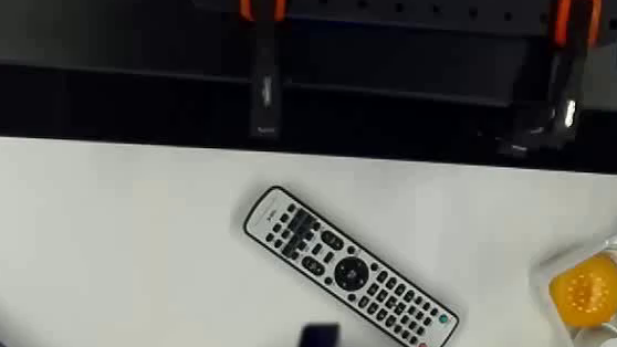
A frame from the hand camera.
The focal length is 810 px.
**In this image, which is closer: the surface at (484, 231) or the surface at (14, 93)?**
the surface at (484, 231)

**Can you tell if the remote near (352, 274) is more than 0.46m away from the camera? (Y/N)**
Y

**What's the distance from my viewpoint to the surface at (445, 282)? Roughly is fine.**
about 0.74m

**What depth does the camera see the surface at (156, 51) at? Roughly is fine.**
about 0.66m

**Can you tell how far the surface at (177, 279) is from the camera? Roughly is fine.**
about 0.72m

